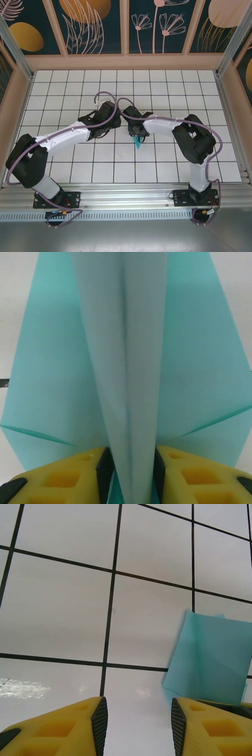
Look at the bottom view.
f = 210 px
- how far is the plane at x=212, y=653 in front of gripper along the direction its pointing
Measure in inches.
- Roughly 5.0 inches.
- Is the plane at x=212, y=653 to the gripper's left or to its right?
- Looks like right.
